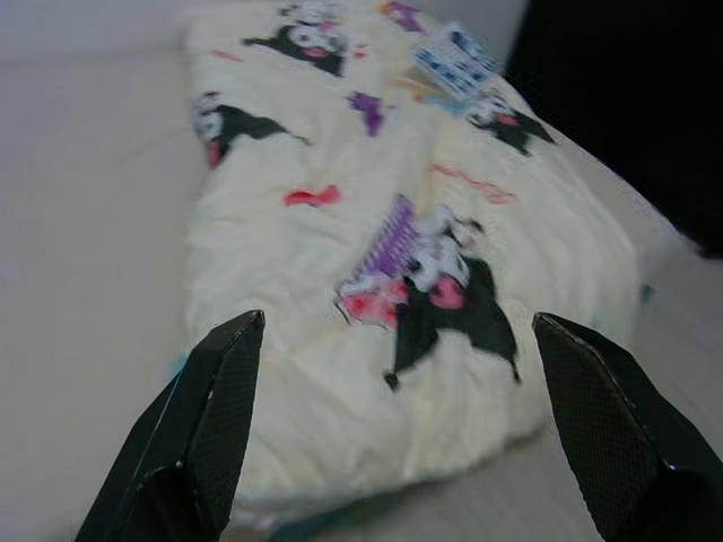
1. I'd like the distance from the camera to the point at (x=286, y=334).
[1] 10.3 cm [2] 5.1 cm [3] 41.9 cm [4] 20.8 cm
3
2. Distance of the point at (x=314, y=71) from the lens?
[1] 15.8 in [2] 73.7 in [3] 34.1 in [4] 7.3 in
3
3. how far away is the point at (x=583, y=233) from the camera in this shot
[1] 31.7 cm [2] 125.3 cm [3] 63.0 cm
3
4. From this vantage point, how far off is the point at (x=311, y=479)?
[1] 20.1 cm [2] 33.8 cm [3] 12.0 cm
2
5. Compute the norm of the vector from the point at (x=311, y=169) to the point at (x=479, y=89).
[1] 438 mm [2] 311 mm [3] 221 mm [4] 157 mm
1
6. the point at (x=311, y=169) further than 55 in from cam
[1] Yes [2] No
2
